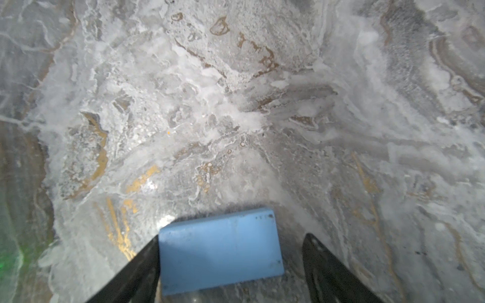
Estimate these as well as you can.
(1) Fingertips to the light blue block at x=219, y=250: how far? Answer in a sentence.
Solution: The gap from the gripper tips to the light blue block at x=219, y=250 is around 1.4 cm.
